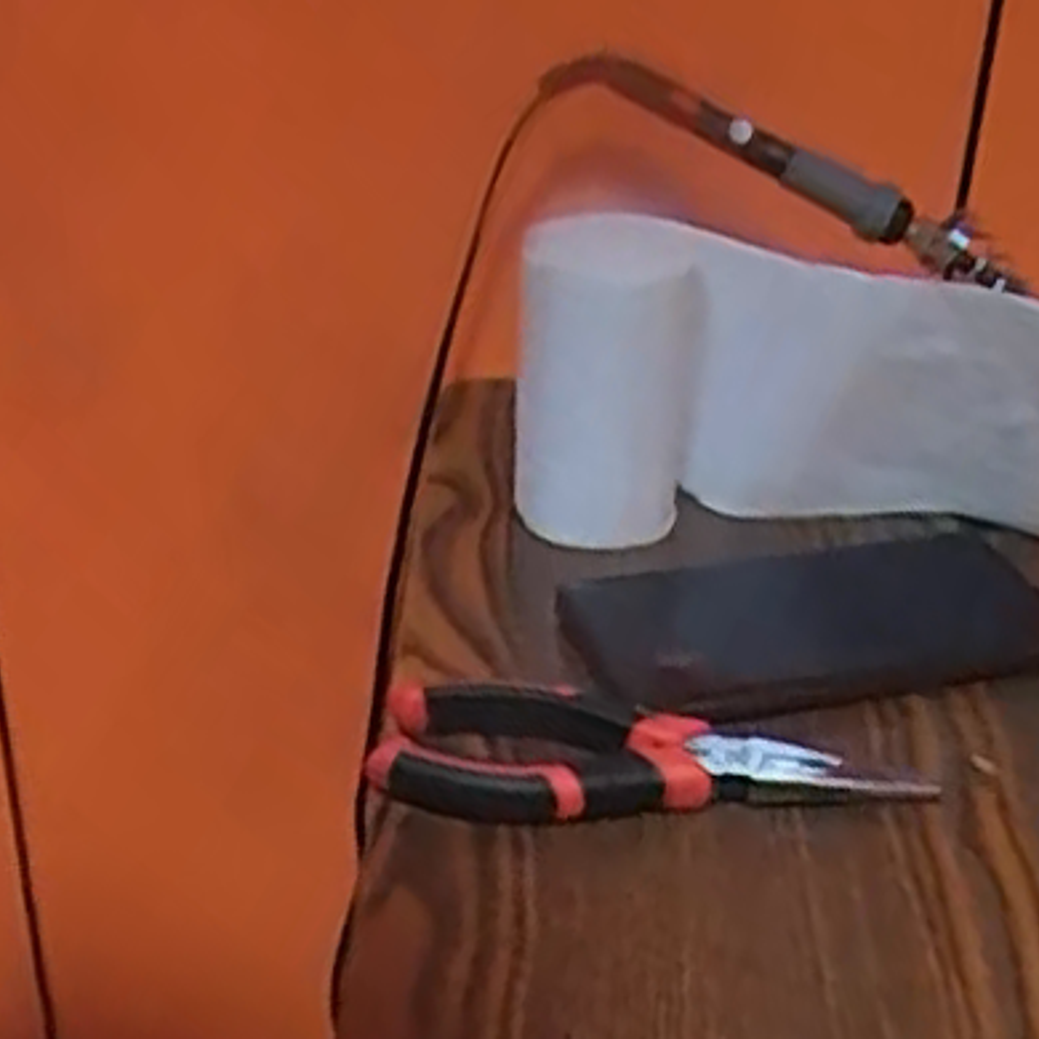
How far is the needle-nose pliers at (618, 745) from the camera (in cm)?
45.9
